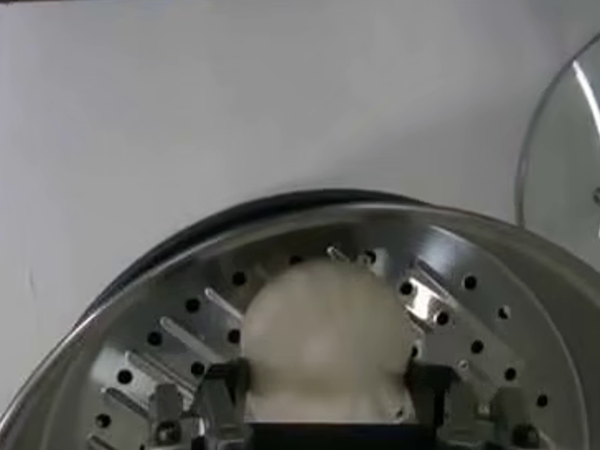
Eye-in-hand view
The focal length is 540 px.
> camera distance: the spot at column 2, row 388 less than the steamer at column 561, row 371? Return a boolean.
false
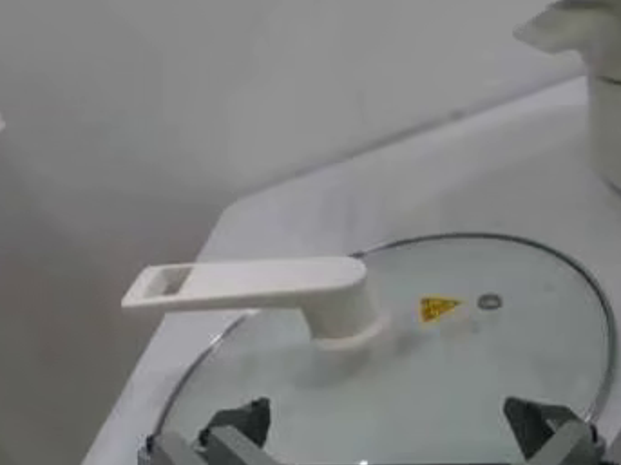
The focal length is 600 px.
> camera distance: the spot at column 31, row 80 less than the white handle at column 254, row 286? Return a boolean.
false
